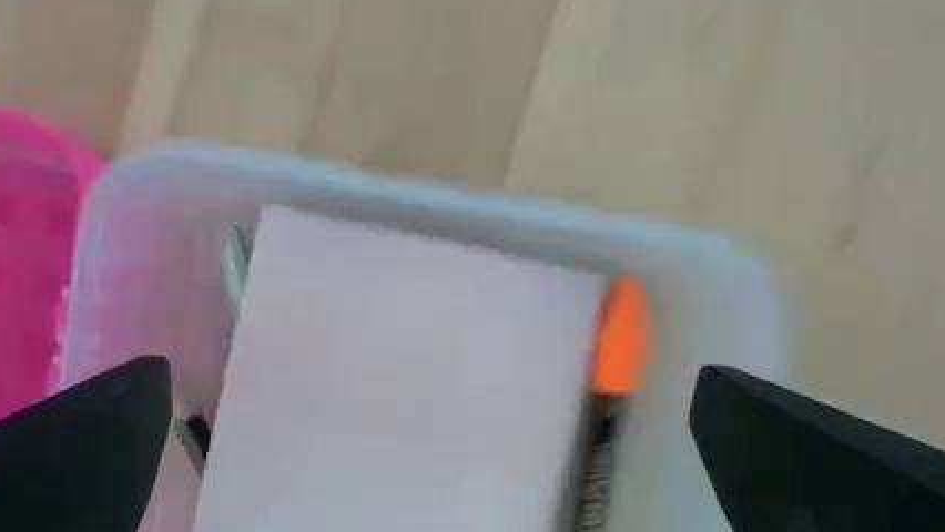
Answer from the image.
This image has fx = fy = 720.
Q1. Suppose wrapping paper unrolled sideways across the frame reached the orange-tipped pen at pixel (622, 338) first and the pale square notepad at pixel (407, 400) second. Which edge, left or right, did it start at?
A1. Right

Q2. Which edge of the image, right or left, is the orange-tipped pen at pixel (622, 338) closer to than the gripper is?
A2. Right

